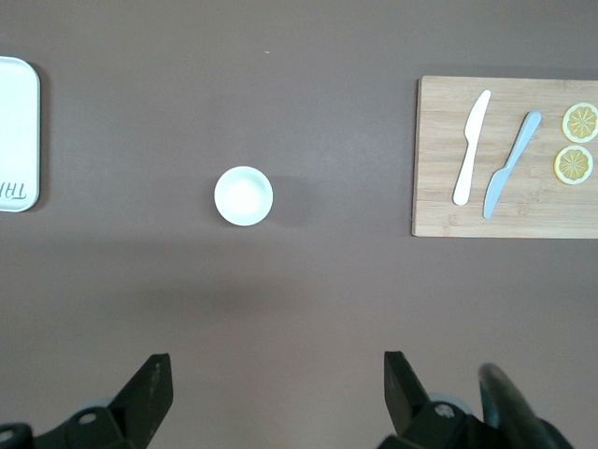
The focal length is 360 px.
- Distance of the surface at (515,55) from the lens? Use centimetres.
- 54.3 centimetres from the camera.
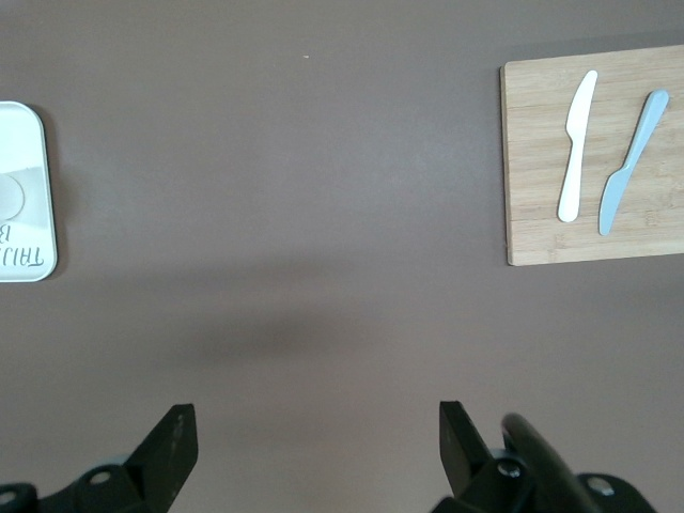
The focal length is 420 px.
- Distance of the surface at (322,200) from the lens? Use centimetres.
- 50.9 centimetres from the camera.
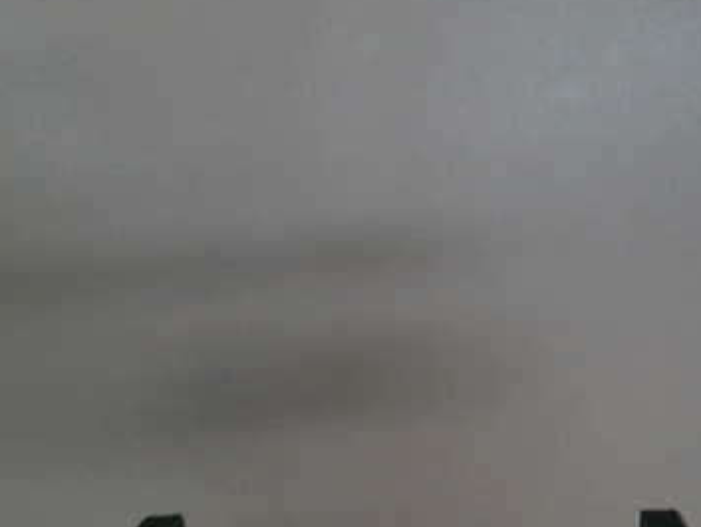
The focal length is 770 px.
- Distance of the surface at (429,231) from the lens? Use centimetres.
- 50.8 centimetres from the camera.
